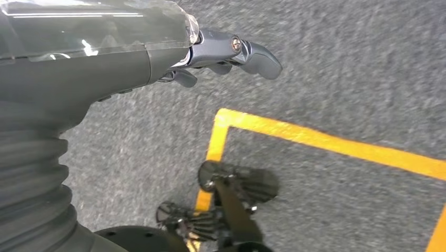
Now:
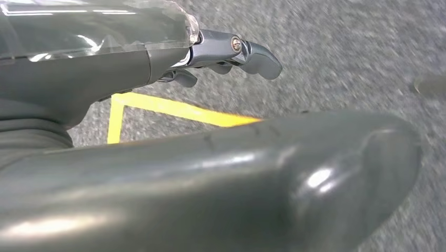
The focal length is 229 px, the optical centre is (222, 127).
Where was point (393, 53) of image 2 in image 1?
[426, 83]
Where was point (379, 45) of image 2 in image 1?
[411, 74]
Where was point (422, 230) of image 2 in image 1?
out of view
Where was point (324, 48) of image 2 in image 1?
[352, 72]
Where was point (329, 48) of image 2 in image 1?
[357, 73]
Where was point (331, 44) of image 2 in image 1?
[359, 70]
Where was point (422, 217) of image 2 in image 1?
out of view
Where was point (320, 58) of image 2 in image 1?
[347, 82]
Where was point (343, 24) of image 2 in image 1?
[373, 50]
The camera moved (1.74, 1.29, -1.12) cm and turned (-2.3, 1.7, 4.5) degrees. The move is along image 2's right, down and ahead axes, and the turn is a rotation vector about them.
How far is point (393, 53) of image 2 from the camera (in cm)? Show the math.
Match in image 1: (426, 83)
Lens distortion: small
Corrected for the turn = (426, 83) rotated by (2.3, -1.7, -4.5) degrees = (412, 59)
Disparity in x = 412 − 393 = 19 px
Pixels from centre = 412 − 222 = 190 px
Depth = (focal length × move right − pixels from centre × move ahead) / disparity = (229 × 1.74 − 190 × (-1.12)) / 19 = (398.46 − (-212.8)) / 19 = 611.26 / 19 = 32.2 cm
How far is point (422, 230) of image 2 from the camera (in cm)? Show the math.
Match in image 1: out of view, so can't triangulate
Depth ≈ 33.0 cm
